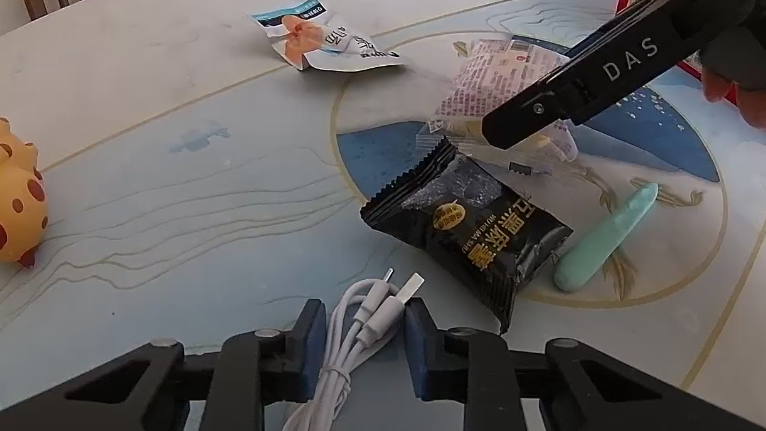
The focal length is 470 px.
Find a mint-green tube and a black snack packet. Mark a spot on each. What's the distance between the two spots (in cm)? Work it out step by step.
Mint-green tube: pixel (607, 235), depth ≈ 19.2 cm
Black snack packet: pixel (472, 230), depth ≈ 17.0 cm
Gap in the image plane ≈ 7.0 cm
Depth gap = 19.2 - 17.0 = 2.2 cm
Straight-line distance = √(gap in the image plane² + depth gap²) = √(7.0² + 2.2²) = 7.3 cm
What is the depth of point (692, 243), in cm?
20.0
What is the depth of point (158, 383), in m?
0.07
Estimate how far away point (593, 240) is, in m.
0.19
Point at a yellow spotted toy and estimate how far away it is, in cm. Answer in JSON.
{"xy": [1, 201], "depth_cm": 16.4}
